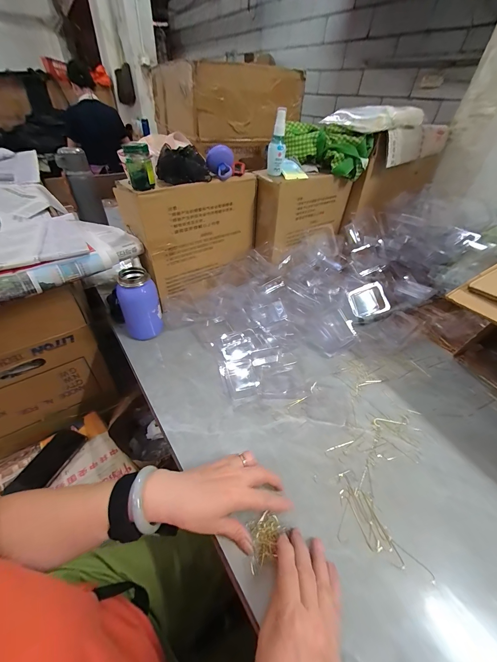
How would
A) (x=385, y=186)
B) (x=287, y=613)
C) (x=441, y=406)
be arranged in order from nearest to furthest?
(x=287, y=613)
(x=441, y=406)
(x=385, y=186)

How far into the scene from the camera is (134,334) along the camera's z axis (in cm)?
55.9

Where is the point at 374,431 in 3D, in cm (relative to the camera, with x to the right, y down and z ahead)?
(21.1, 16.9, 43.7)

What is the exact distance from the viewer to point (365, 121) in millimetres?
602

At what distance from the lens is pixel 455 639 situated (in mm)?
268

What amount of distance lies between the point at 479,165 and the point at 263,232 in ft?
2.24

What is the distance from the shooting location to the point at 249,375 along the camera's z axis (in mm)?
503

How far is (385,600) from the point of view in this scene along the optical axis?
28.8cm

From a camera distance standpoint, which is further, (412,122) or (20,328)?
(412,122)

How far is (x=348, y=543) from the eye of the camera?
324mm

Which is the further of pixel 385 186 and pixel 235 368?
pixel 385 186

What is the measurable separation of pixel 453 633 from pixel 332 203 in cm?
80.5

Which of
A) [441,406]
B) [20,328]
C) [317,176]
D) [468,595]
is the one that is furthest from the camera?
[317,176]

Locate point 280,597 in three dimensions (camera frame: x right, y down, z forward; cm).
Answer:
(3.1, 26.0, 25.4)

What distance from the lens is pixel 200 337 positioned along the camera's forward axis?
577mm

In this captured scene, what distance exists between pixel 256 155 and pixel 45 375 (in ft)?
2.69

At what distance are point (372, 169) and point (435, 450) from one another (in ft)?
2.20

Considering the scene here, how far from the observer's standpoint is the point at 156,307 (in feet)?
1.78

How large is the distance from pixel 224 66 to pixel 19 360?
0.84 metres

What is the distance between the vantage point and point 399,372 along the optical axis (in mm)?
542

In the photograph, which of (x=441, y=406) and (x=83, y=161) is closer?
(x=441, y=406)

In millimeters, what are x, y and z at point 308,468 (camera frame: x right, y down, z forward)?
(89, 204, 386)

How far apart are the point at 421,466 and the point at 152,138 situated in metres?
0.96
